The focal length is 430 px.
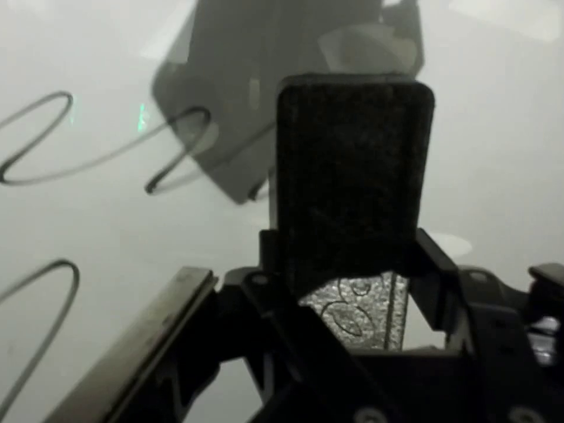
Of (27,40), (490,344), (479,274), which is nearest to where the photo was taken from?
(490,344)

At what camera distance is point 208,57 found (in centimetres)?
25.3

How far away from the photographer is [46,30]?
0.238 metres

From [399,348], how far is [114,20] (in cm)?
22.5

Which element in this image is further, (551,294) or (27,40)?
(27,40)

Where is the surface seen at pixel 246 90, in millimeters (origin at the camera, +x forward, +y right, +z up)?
(260, -22, 73)

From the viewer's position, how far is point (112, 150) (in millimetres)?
251

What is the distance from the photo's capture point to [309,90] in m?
0.138

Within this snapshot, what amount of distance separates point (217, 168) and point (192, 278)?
6.03 inches

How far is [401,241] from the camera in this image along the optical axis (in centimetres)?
15.5

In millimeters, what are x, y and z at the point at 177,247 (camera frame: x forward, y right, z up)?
(264, -65, -22)

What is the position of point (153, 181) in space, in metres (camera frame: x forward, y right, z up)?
(0.257, -0.077, 0.018)

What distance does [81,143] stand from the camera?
0.812ft

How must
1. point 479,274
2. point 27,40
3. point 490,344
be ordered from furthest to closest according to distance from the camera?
point 27,40 > point 479,274 > point 490,344

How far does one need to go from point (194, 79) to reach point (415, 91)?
0.505 ft

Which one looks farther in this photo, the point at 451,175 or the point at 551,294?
the point at 451,175

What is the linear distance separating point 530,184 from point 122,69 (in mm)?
278

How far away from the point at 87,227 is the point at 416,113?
0.197 meters

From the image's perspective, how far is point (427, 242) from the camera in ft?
0.500

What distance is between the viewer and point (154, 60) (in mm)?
248

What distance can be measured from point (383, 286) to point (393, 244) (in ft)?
0.053

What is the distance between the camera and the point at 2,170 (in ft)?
0.788
